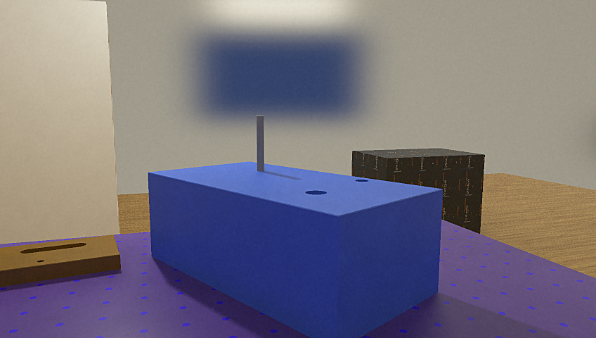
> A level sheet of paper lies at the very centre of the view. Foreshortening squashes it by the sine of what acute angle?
8 degrees
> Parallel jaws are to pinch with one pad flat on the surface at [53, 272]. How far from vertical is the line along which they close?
90 degrees
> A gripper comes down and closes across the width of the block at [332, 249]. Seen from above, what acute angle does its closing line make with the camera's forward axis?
46 degrees
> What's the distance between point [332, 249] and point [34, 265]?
23.1 centimeters
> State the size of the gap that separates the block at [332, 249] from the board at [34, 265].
2.6 centimeters
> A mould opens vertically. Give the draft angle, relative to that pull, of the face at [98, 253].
89 degrees
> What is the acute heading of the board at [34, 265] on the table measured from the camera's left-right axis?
27 degrees
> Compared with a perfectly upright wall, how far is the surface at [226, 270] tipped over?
0 degrees
